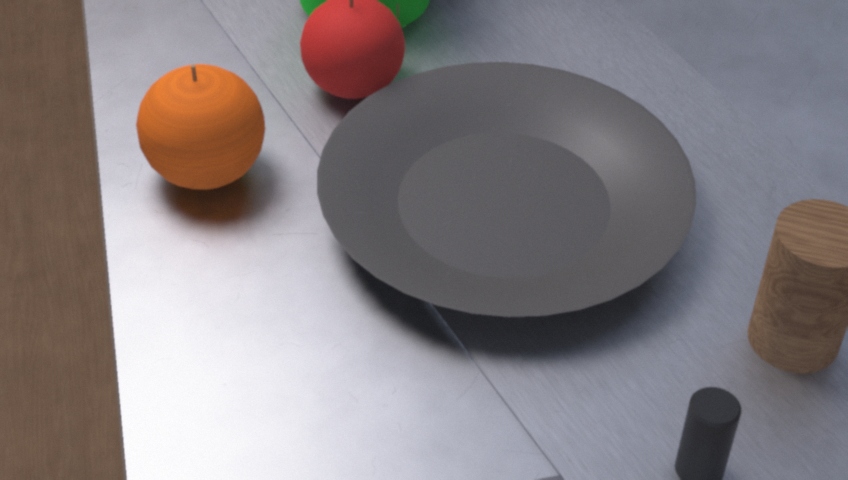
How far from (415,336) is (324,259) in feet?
0.25

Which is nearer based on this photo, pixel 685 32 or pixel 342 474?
pixel 342 474

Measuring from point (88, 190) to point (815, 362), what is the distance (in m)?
1.54

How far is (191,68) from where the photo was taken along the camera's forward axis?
2.490ft

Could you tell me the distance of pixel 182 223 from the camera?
781 millimetres

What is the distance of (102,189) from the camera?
2.627ft

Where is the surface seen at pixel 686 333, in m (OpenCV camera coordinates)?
(0.140, 0.050, 0.722)

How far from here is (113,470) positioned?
168.8cm

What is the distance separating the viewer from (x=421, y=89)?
0.84 meters

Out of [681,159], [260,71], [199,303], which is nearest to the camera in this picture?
[199,303]

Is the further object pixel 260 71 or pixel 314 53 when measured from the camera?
pixel 260 71

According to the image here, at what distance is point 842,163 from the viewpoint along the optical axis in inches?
32.50

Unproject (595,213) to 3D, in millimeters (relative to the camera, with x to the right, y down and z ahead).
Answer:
(99, -15, 782)

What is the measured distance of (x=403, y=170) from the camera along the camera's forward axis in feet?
2.64

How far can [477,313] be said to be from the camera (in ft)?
2.29

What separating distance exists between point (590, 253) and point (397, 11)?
0.778 feet

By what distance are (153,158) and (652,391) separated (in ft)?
1.01
